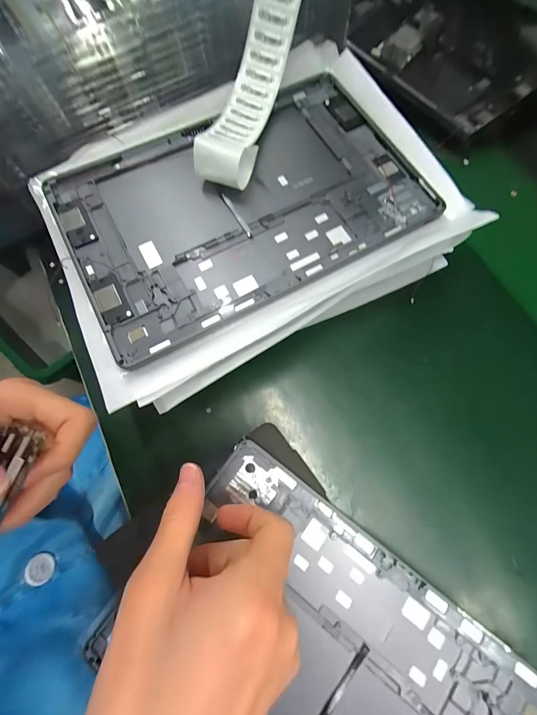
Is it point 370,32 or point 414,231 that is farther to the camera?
point 370,32

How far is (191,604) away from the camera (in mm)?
137

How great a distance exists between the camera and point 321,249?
227 millimetres

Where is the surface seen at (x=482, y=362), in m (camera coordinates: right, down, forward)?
(0.196, 0.005, 0.285)

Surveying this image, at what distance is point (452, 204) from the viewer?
235mm

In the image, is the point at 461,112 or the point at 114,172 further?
the point at 461,112

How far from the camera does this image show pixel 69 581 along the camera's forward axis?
241 millimetres

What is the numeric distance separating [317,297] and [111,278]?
145 mm

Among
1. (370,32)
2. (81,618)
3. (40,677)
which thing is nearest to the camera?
(40,677)

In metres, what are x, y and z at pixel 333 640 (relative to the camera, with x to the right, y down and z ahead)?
(0.041, 0.182, 0.201)

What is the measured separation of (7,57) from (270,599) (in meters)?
0.367

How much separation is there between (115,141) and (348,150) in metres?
0.188

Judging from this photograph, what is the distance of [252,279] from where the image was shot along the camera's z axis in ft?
0.715

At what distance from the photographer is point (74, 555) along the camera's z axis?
0.828ft

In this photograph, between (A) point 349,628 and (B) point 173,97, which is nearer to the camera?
(A) point 349,628

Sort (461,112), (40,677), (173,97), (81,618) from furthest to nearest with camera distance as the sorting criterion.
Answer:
(461,112) → (173,97) → (81,618) → (40,677)

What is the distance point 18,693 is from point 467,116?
2.040 ft

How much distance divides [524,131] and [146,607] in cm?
63.1

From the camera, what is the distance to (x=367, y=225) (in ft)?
0.745

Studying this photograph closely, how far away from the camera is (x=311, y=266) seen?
22.2 cm

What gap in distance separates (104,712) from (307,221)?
0.280m

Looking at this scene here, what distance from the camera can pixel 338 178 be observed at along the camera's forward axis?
24.2 cm

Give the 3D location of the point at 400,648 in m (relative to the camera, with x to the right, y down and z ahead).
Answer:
(0.084, 0.186, 0.200)
